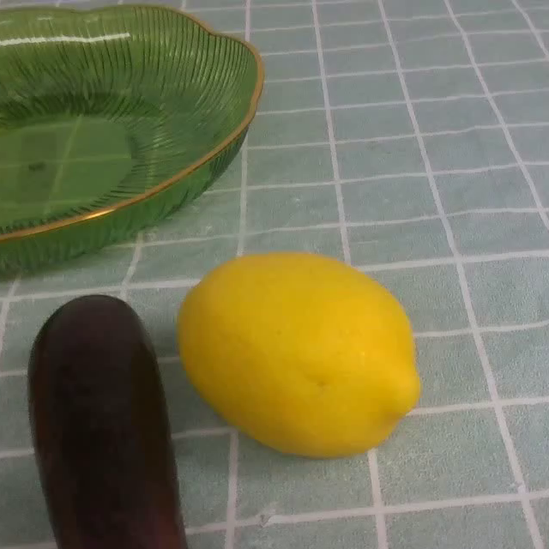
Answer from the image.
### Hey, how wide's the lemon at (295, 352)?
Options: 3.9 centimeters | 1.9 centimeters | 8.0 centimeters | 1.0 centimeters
8.0 centimeters

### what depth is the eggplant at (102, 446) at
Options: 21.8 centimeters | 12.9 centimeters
21.8 centimeters

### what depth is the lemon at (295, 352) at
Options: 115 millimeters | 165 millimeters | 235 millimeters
235 millimeters

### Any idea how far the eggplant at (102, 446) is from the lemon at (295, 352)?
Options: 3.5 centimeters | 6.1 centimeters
6.1 centimeters

